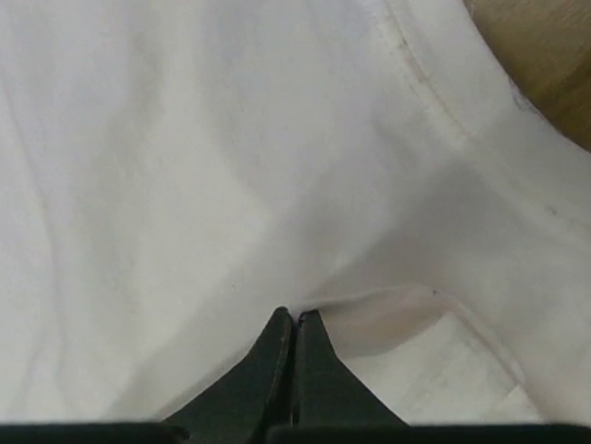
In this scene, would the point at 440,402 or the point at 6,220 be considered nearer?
the point at 440,402

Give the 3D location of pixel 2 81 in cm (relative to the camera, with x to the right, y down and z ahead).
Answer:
(-11.7, -5.6, 24.4)

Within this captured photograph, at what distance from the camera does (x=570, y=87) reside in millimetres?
187

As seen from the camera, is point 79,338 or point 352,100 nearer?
point 352,100

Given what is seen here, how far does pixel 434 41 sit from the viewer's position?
196mm

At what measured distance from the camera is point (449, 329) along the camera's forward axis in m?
0.22

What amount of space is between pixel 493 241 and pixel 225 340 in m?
0.12

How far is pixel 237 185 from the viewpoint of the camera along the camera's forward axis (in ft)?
0.75

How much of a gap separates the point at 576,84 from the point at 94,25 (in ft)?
0.56

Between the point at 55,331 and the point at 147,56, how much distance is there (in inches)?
5.19

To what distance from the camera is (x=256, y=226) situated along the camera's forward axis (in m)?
0.23

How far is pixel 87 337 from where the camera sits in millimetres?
267

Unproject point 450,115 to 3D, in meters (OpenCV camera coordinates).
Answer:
(0.053, -0.036, 0.201)

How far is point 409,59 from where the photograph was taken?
199mm

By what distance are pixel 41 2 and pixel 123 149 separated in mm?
62

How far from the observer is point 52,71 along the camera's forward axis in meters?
0.24

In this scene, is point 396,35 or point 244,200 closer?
point 396,35

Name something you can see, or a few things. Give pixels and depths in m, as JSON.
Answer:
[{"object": "sleeve", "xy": [544, 256], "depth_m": 0.204}]
